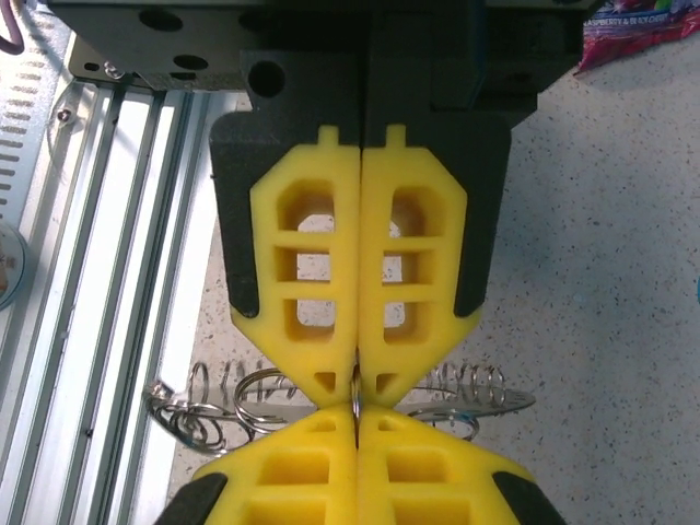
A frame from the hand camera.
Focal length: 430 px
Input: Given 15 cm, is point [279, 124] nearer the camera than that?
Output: Yes.
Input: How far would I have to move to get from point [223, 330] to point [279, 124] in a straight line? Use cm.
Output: 24.9
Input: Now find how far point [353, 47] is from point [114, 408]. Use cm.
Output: 29.9
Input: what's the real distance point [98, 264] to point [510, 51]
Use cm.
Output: 30.4
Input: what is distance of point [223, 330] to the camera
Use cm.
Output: 30.1
